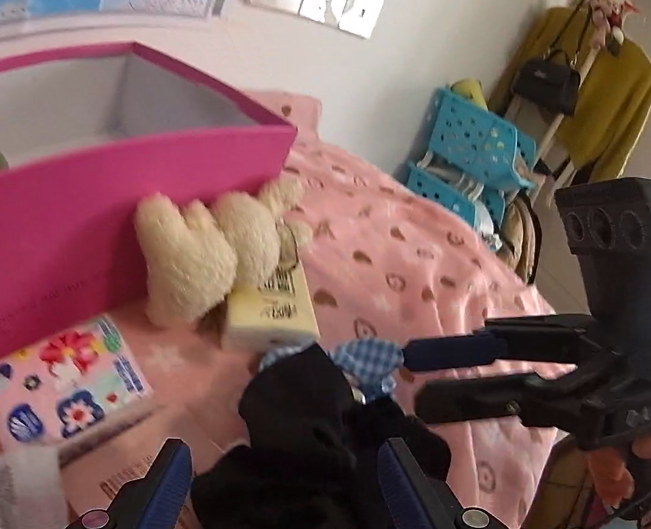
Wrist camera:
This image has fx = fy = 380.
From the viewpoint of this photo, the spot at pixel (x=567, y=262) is 146.0 cm away.
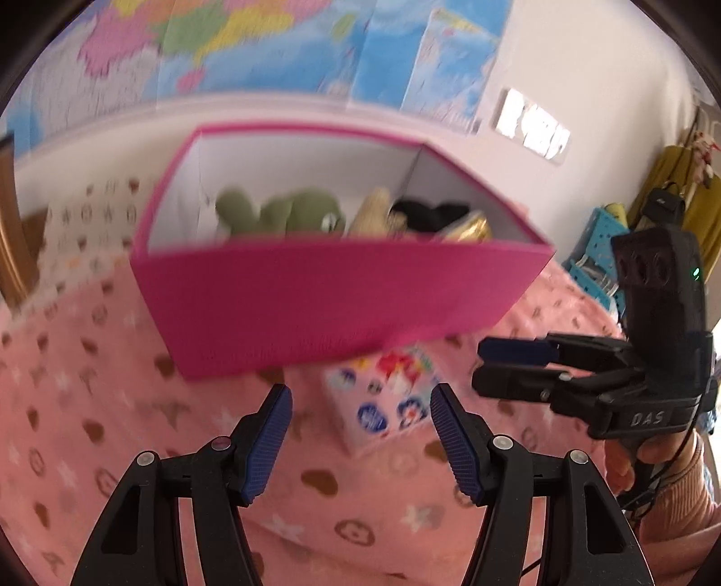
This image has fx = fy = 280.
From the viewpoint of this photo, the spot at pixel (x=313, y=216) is 22.2 cm away.
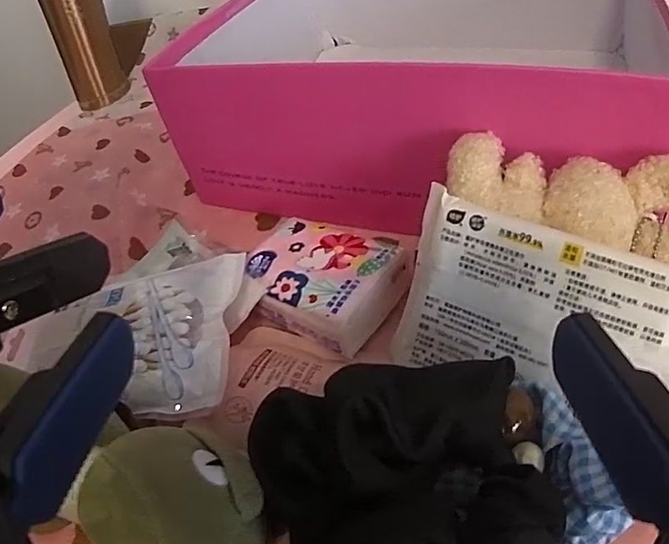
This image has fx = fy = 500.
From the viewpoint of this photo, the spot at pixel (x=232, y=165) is 29.3 cm away.
